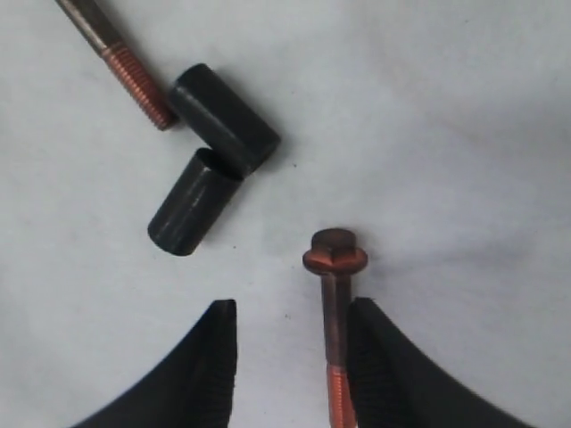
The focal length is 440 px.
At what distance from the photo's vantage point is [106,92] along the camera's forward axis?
156mm

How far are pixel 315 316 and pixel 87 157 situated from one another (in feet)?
0.333

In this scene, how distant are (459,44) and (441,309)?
0.278ft

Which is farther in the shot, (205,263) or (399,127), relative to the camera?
(205,263)

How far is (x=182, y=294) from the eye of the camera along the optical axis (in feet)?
0.548

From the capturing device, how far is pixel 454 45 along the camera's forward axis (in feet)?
0.426

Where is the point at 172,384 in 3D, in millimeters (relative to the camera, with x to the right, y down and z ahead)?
(-21, 33, 77)

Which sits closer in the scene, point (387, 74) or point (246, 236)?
point (387, 74)

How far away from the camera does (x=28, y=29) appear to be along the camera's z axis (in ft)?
0.514

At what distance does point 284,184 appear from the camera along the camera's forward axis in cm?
15.0

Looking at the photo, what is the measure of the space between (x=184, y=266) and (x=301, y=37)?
91 mm

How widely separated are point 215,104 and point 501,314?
11.3cm

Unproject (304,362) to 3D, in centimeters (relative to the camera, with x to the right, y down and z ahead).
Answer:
(0.5, 6.2, 16.2)

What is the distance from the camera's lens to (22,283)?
18.1 centimetres

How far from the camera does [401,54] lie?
133mm

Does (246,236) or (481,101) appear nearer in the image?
(481,101)

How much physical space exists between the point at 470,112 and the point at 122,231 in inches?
5.04

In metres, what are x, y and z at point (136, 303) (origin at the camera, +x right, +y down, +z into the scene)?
(-0.060, 0.042, 0.172)

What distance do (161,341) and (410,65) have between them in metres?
0.136

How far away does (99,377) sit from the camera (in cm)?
18.3

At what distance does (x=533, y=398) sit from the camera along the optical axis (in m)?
0.148
